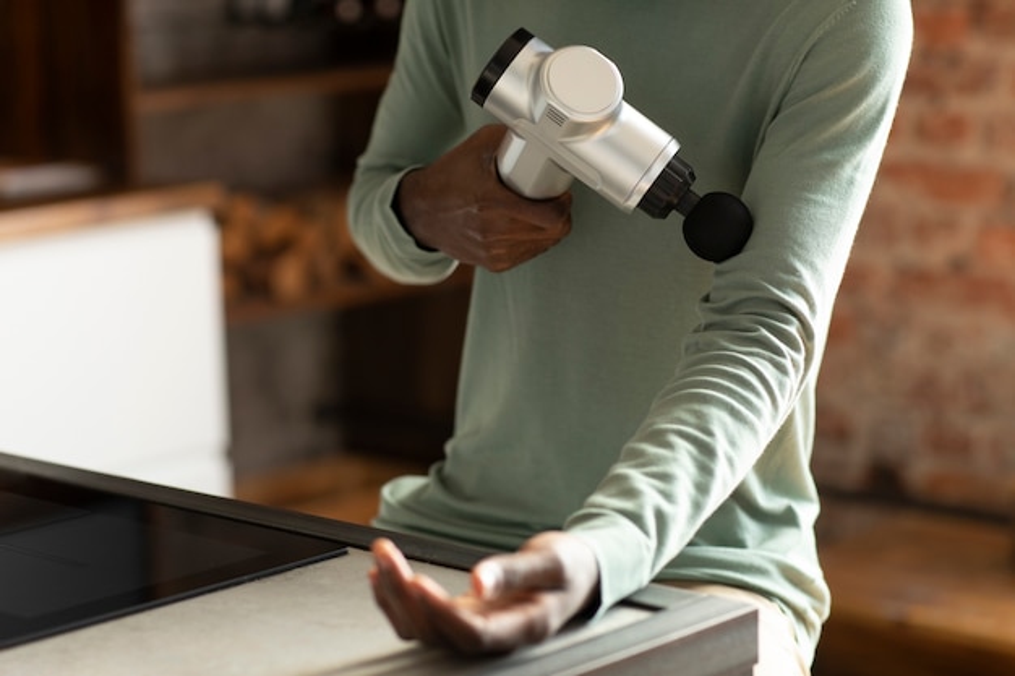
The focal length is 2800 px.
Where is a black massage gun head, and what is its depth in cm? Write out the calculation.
Location: (701, 214)
Edge pixels: (655, 179), (743, 247)
Span in the image = √((743 - 655)² + (247 - 179)²) = 111 px
Actual span ≈ 7.9 cm
Distance from the camera = focal length × actual span / span in the image = 2800 × 7.9 / 111 = 199.3 cm
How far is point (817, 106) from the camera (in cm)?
206.3
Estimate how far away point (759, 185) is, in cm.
205.4
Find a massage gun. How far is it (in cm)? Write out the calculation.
Location: (595, 143)
Edge pixels: (488, 65), (745, 243)
Span in the image = √((745 - 488)² + (243 - 65)²) = 313 px
Actual span ≈ 22.1 cm
Distance from the camera = focal length × actual span / span in the image = 2800 × 22.1 / 313 = 197.7 cm
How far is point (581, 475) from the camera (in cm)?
220.5
